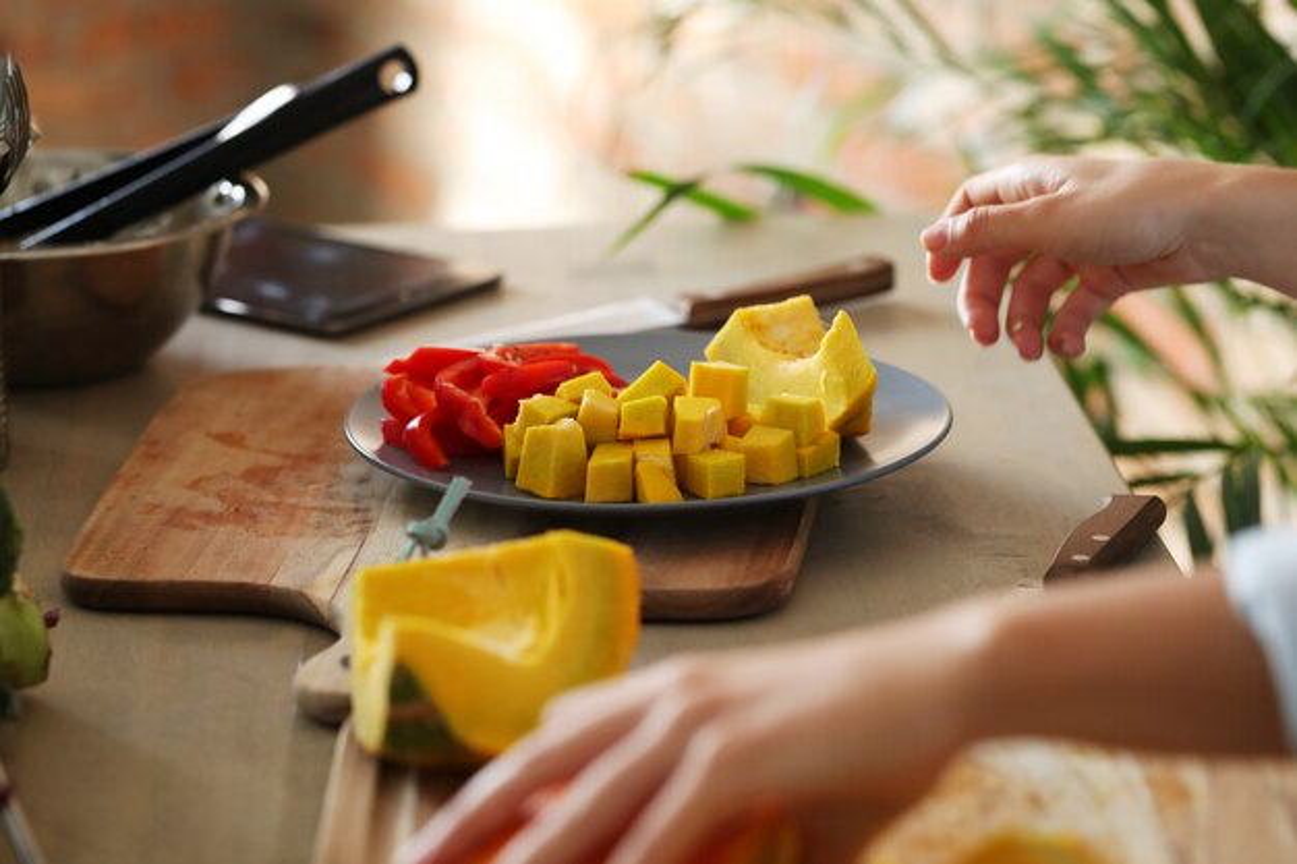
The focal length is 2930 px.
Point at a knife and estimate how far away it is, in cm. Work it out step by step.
Position in the image: (707, 305)
Edge pixels: (463, 342), (894, 272)
Size in the image = sqrt((894 - 463)^2 + (342 - 272)^2) = 437 px
True size ≈ 22.8 cm
Distance from the camera = focal length * true size / size in the image = 2930 * 22.8 / 437 = 152.9 cm
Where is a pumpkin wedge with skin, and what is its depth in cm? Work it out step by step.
Position in the image: (485, 641)
Edge pixels: (353, 703), (637, 570)
Size in the image = sqrt((637 - 353)^2 + (703 - 570)^2) = 314 px
True size ≈ 10.9 cm
Distance from the camera = focal length * true size / size in the image = 2930 * 10.9 / 314 = 101.7 cm
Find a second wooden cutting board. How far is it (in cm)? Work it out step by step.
Position in the image: (336, 516)
Edge pixels: (106, 492), (802, 554)
Size in the image = sqrt((802 - 106)^2 + (554 - 492)^2) = 699 px
True size ≈ 29.7 cm
Distance from the camera = focal length * true size / size in the image = 2930 * 29.7 / 699 = 124.5 cm
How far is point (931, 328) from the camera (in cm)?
156.4
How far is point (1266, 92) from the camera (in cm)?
183.9
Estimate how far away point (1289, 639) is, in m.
0.884
